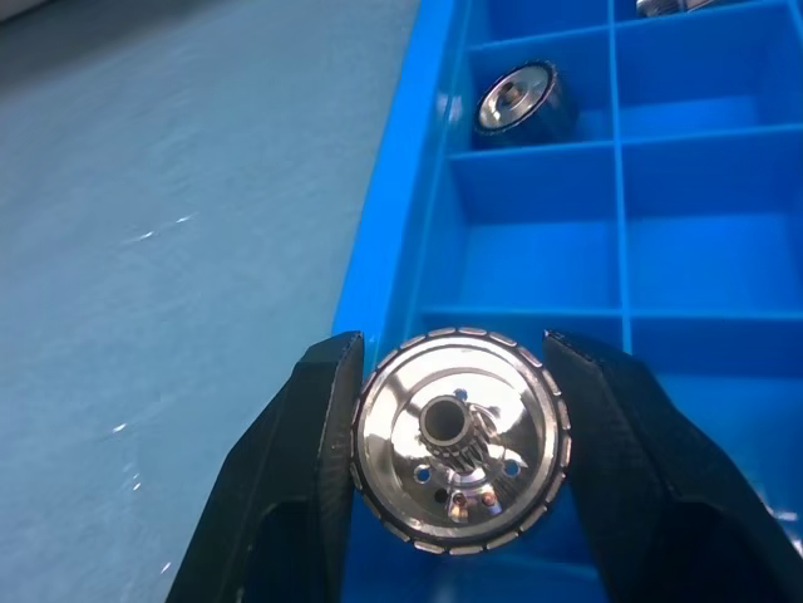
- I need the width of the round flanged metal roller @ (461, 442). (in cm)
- 4 cm wide.
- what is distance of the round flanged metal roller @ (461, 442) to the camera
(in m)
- That's 0.08 m.
